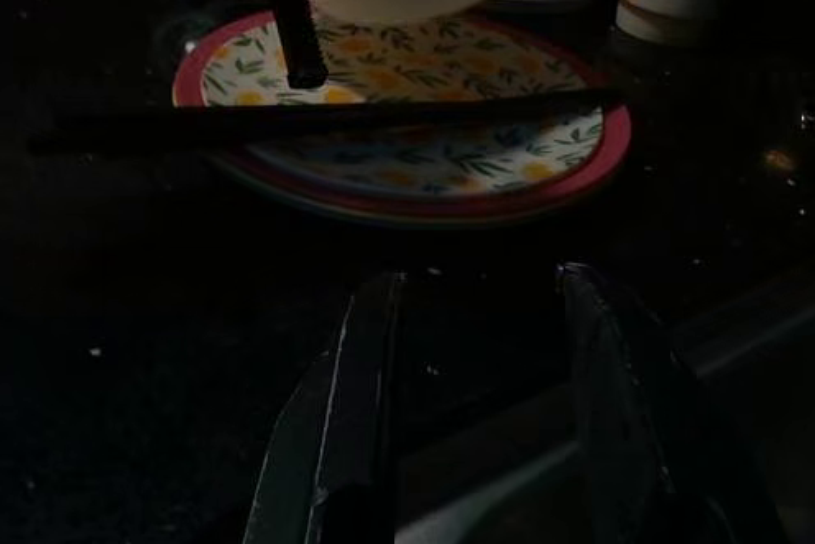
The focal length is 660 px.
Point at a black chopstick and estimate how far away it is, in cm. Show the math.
Location: (337, 115)
Endpoints: (28, 141), (612, 90)
Size in the image = √((612 − 28)² + (141 − 90)²) = 586 px
True size ≈ 25.2 cm
Distance = focal length × true size / size in the image = 660 × 25.2 / 586 = 28.4 cm
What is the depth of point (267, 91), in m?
0.314
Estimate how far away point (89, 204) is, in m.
0.253
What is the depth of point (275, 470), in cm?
6.9
